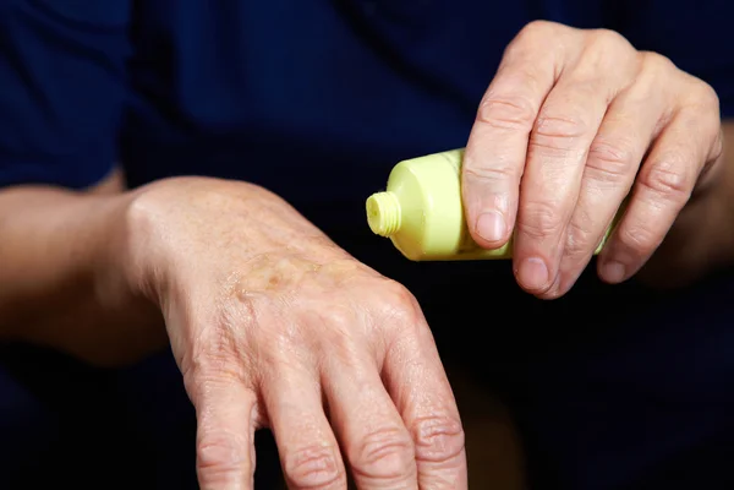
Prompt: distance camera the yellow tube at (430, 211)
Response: Depth: 14.8 inches.

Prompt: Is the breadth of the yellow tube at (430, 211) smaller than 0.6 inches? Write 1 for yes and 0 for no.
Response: 0

